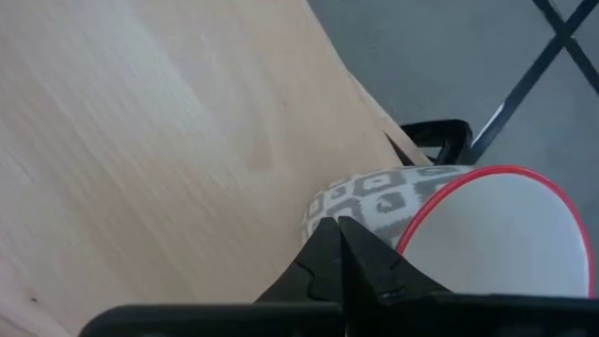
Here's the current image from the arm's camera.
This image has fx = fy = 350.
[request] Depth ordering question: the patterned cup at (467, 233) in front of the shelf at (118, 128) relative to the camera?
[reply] Yes
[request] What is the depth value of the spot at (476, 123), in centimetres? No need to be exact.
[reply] About 146 centimetres
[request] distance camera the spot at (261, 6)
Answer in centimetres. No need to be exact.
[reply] About 19 centimetres
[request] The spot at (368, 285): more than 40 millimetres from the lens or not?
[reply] Yes
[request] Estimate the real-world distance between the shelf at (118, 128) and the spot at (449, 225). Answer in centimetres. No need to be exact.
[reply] About 16 centimetres
